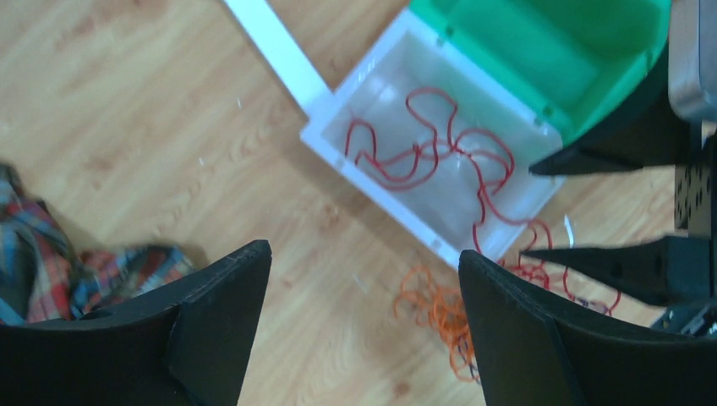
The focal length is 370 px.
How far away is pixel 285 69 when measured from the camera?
1.042 ft

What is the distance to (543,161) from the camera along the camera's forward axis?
0.237 m

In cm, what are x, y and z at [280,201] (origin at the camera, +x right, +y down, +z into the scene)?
(-7.8, -0.5, 33.7)

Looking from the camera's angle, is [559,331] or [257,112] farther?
[257,112]

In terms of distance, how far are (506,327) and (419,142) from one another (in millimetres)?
252

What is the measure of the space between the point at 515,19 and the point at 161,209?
37.1cm

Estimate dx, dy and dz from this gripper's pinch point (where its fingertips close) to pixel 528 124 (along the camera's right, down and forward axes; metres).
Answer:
(0.115, -0.076, 0.106)

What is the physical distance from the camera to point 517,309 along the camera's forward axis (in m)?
0.091

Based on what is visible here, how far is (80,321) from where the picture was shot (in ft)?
0.212

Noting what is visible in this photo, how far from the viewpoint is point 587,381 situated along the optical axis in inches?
2.46

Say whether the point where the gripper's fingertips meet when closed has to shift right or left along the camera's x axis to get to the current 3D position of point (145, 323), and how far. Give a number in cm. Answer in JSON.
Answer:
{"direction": "left", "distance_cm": 4.0}

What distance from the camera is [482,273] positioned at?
118 mm

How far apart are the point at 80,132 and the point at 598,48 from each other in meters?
0.483

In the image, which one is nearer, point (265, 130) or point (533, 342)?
point (533, 342)

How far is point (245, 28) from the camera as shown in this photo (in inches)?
12.53

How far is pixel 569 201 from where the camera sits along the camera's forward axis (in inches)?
12.97

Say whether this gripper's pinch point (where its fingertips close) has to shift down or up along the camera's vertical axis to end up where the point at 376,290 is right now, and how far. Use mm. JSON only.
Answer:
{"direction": "down", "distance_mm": 58}

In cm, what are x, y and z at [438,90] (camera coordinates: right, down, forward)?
(6.4, -10.0, 31.6)

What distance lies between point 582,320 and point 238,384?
3.97 inches

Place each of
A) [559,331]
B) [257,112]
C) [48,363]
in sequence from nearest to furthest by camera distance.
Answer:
[48,363] → [559,331] → [257,112]

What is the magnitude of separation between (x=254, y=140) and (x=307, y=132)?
4.01 inches

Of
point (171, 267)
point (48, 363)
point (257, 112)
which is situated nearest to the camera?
point (48, 363)

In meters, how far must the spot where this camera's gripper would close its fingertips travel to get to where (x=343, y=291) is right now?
0.196

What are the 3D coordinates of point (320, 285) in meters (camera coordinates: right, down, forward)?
(-0.041, 0.072, 0.336)

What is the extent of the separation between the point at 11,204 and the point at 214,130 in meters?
0.191

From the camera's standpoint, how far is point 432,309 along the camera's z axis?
1.086 ft

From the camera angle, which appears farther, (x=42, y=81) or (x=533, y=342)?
(x=42, y=81)
